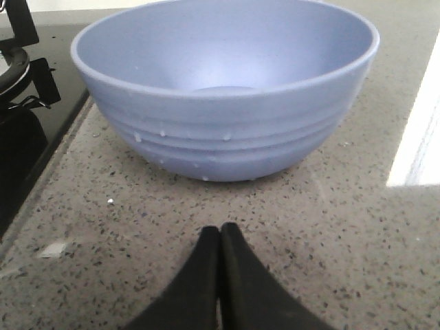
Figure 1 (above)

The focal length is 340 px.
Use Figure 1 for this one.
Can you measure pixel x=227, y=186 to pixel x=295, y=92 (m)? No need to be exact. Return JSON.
{"estimate_m": 0.08}
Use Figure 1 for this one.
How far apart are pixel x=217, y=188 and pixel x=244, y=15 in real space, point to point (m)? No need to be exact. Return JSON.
{"estimate_m": 0.13}
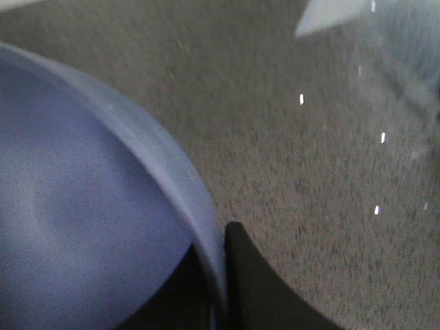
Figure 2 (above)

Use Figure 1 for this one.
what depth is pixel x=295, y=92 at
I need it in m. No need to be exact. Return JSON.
{"estimate_m": 0.12}
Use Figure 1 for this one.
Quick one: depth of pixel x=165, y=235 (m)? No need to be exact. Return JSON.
{"estimate_m": 0.16}
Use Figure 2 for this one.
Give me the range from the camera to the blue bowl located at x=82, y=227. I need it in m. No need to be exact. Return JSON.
{"estimate_m": 0.15}
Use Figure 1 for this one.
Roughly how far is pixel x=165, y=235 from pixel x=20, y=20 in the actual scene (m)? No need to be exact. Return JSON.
{"estimate_m": 0.28}
